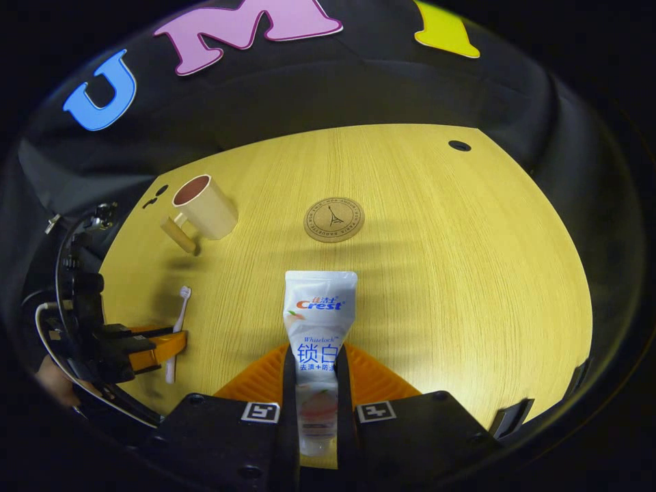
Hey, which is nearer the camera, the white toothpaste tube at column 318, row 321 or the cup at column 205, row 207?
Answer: That's the white toothpaste tube.
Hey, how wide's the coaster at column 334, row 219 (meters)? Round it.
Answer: 0.09 m or so.
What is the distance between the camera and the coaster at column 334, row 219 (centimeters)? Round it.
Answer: Approximately 32 cm.
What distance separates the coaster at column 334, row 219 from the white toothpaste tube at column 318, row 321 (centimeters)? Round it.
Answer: Close to 22 cm.
